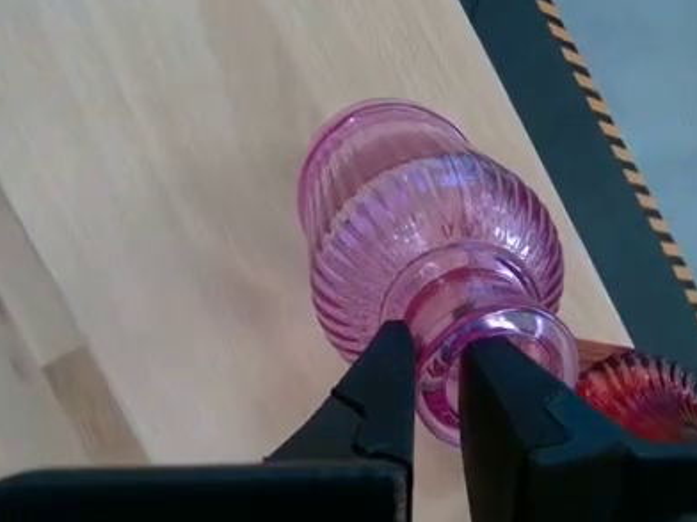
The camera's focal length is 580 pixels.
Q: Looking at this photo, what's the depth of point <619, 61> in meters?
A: 1.340
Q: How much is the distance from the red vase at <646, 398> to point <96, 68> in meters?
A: 0.218
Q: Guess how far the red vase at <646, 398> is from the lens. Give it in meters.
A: 0.145
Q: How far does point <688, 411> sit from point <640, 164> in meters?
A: 1.368
